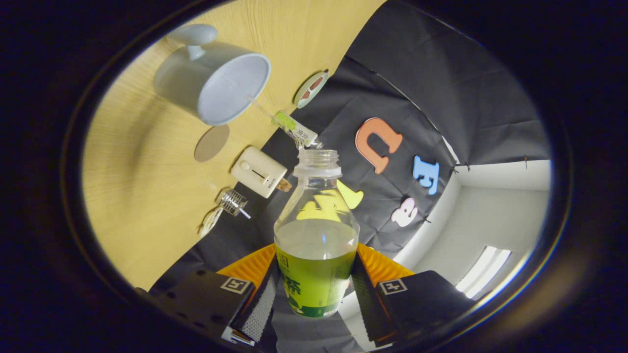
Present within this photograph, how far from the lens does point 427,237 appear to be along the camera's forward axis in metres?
1.197

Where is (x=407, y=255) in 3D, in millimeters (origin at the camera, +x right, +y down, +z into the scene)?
(885, 858, 1200)

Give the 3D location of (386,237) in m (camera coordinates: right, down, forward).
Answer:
(0.516, 0.505, 1.047)

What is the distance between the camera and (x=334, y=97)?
725mm

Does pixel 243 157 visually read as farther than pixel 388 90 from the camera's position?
No

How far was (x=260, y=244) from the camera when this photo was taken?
2.677 ft

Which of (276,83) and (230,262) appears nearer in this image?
(276,83)

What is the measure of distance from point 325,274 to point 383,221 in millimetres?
1048

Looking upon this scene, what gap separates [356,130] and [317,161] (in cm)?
77.9

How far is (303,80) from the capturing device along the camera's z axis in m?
0.480

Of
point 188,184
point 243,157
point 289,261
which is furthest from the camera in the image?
point 243,157

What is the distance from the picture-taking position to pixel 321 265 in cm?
9.2

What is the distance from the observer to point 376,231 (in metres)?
0.984

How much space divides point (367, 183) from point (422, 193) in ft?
1.784

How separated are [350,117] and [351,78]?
0.968 feet

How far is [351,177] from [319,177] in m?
0.778

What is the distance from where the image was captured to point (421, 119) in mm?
859

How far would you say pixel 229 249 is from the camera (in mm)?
763

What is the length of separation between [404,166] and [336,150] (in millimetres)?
491

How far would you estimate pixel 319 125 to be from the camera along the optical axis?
0.750m

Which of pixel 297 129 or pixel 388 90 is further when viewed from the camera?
pixel 388 90

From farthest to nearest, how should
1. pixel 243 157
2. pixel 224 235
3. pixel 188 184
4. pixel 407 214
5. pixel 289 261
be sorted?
1. pixel 407 214
2. pixel 224 235
3. pixel 243 157
4. pixel 188 184
5. pixel 289 261

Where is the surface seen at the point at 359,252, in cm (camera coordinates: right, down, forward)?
(3.4, 6.9, 11.4)
